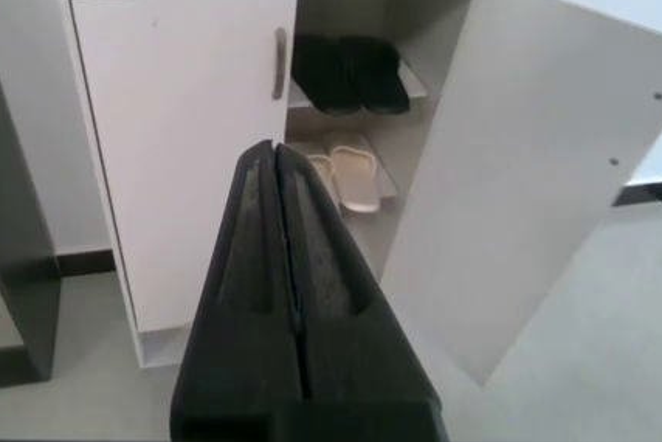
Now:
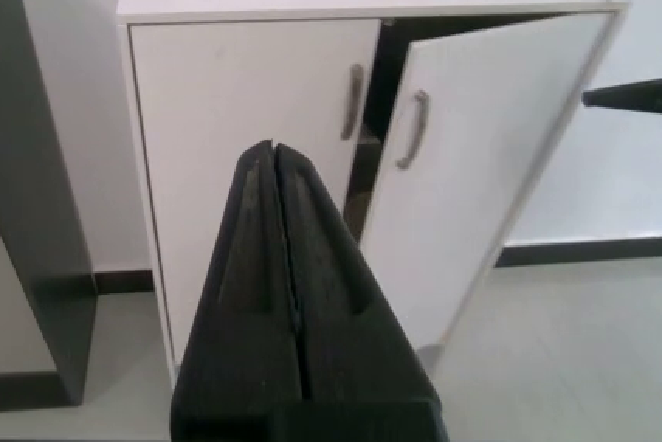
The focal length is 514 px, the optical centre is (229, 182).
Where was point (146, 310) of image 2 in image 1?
[109, 290]
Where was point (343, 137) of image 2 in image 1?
[274, 97]
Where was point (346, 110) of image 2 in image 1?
[274, 72]
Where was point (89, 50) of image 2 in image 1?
[37, 34]
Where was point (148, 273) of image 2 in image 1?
[108, 253]
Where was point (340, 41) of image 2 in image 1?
[263, 7]
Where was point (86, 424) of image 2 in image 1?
[57, 398]
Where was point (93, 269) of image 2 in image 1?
[56, 251]
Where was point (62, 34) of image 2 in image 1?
[11, 19]
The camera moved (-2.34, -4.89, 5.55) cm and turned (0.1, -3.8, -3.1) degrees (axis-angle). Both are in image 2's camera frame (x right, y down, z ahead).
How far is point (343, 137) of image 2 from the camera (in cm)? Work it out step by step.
Same point in image 1: (274, 97)
Lens distortion: small
Without the rotation = (274, 97) rotated by (-0.1, 3.8, 3.1) degrees = (313, 101)
Disparity in y = 101 - 137 = -36 px
Pixels from centre = 101 - 182 = -81 px
Depth = (focal length × move down - pixels from centre × move ahead) / disparity = (514 × (-4.89) - (-81) × 5.55) / (-36) = (-2513.46 - (-449.55)) / (-36) = -2063.91 / (-36) = 57.3 cm
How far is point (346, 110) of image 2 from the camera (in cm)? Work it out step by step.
Same point in image 1: (274, 72)
Lens distortion: small
Without the rotation = (274, 72) rotated by (-0.1, 3.8, 3.1) degrees = (314, 76)
Disparity in y = 76 - 110 = -34 px
Pixels from centre = 76 - 182 = -106 px
Depth = (focal length × move down - pixels from centre × move ahead) / disparity = (514 × (-4.89) - (-106) × 5.55) / (-34) = (-2513.46 - (-588.3)) / (-34) = -1925.16 / (-34) = 56.6 cm
